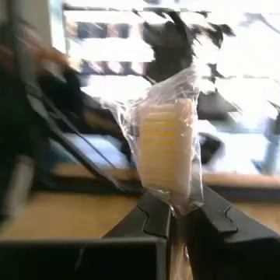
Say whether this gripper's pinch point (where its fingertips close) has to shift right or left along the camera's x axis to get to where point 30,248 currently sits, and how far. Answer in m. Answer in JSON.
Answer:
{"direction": "left", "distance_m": 0.032}

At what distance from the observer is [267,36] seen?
3057 mm

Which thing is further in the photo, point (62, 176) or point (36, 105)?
point (62, 176)

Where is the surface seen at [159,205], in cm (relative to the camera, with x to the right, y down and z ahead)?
(0.6, 2.0, 7.6)

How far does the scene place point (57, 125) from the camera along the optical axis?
675 mm

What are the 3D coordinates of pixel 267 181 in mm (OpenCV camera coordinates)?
(391, 127, 744)

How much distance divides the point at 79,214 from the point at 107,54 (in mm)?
2675

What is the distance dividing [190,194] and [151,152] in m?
0.019

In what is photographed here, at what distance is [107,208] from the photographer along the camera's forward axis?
0.648 metres

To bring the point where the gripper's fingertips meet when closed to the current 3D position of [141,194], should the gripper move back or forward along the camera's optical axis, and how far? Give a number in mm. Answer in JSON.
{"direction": "forward", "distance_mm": 577}

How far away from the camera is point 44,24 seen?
300.0 cm

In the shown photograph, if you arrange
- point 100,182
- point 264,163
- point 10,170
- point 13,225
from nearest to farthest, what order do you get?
1. point 13,225
2. point 100,182
3. point 10,170
4. point 264,163

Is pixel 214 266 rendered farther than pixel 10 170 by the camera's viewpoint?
No

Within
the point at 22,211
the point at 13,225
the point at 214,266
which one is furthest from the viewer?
the point at 22,211

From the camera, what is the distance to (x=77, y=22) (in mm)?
2977

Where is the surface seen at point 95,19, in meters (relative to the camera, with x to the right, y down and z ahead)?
(-0.507, -1.400, 2.945)

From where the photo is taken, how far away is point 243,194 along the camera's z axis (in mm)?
681

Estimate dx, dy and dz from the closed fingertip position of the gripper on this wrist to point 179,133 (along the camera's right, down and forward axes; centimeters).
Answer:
(-0.4, -2.1, -2.7)

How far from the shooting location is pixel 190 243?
8.3 cm

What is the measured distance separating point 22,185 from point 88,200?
17.0 cm

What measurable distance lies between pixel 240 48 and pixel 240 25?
272 mm

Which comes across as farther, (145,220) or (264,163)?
(264,163)

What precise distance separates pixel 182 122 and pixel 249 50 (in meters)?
3.571

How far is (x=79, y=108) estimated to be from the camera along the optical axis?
1.145 metres

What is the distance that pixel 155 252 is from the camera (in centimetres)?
3.4

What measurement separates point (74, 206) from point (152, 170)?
61.8cm

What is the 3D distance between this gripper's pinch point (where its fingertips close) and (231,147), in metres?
3.263
